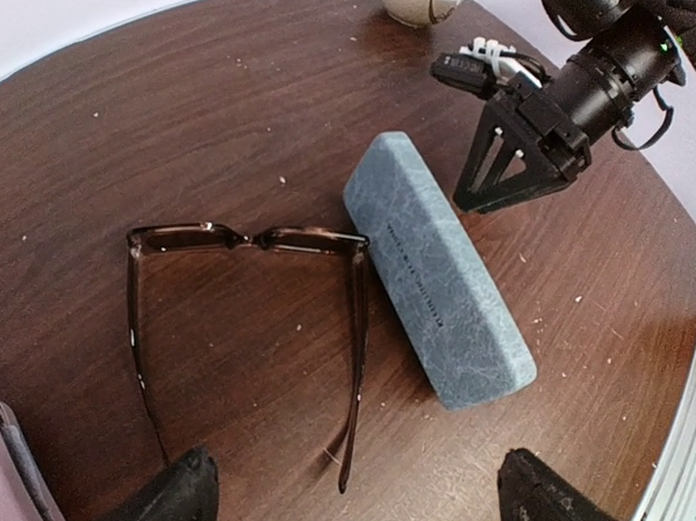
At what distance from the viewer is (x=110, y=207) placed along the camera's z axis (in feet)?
0.796

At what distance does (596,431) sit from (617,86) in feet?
0.865

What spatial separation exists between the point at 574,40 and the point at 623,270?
0.824 feet

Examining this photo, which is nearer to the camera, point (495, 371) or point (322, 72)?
point (495, 371)

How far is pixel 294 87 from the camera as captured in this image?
0.335 m

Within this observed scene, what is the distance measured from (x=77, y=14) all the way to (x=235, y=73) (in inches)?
8.54

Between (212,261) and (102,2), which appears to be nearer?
(212,261)

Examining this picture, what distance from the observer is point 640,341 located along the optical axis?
0.309m

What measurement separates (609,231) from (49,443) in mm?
524

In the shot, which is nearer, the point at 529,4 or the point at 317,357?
the point at 317,357

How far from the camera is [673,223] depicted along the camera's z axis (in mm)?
422

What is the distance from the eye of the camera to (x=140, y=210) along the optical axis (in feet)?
0.811

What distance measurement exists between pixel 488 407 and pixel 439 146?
23.0 cm

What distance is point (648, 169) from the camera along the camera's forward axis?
0.462m

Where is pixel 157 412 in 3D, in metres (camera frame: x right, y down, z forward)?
(-0.110, 0.087, 0.196)

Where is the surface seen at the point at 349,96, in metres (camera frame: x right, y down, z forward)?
(0.001, -0.154, 0.346)

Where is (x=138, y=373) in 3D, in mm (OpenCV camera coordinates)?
(-124, 66, 202)

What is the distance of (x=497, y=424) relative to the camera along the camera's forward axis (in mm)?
241

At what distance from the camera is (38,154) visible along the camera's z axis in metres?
0.244

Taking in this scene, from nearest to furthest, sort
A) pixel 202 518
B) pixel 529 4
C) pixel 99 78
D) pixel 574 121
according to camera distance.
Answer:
pixel 202 518
pixel 574 121
pixel 99 78
pixel 529 4

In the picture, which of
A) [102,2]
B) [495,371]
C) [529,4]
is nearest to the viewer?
[495,371]

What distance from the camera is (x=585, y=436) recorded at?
0.251 meters

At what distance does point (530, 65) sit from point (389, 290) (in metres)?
0.199
